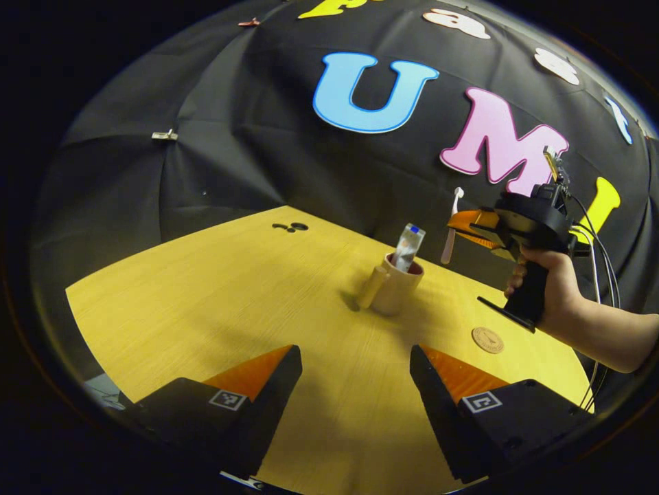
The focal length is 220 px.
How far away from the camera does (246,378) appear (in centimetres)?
9.5

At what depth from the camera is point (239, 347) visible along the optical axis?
22.8 centimetres

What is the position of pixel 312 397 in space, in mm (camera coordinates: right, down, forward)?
(-26, 184, 187)

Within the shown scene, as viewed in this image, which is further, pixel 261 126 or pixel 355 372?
pixel 261 126

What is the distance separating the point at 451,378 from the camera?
84mm

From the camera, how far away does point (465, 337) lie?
12.90 inches

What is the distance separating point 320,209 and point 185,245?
1.454 ft

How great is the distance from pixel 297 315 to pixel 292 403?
0.153m

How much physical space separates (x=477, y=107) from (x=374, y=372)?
0.687 meters

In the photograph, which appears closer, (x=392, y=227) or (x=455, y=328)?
(x=455, y=328)

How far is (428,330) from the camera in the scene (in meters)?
0.337

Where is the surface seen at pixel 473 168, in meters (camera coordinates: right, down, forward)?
(0.365, -0.239, 0.447)

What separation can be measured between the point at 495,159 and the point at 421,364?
585 mm

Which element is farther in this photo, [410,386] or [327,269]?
[327,269]

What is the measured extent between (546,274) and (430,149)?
0.463m

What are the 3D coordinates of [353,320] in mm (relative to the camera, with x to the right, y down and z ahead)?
(36, 130, 330)

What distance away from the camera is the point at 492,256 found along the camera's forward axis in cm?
53.1

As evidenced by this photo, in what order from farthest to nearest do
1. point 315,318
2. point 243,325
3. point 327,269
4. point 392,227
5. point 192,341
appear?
point 392,227 > point 327,269 > point 315,318 > point 243,325 > point 192,341

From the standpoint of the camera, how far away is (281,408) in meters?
0.088

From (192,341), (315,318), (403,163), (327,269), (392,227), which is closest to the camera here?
(192,341)

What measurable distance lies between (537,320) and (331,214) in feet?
2.090

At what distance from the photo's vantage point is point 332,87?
18.41 inches

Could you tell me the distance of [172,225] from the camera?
0.580 metres
